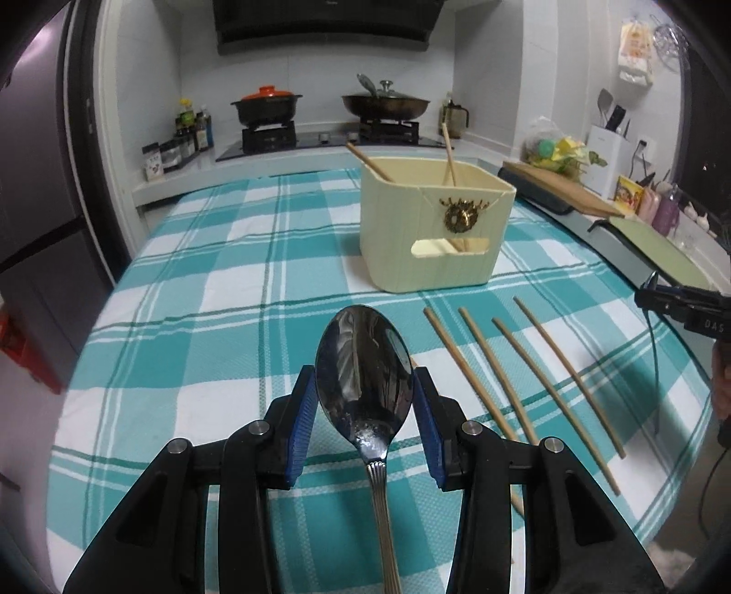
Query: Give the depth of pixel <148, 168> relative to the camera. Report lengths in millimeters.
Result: about 556 millimeters
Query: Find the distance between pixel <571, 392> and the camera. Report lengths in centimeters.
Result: about 20.8 centimeters
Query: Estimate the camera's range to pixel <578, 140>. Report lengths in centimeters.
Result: about 67.2 centimeters
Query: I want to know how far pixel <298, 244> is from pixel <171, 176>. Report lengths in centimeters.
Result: about 56.2 centimeters
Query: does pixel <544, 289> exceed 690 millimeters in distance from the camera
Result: no
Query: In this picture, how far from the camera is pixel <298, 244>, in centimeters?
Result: about 39.2 centimeters
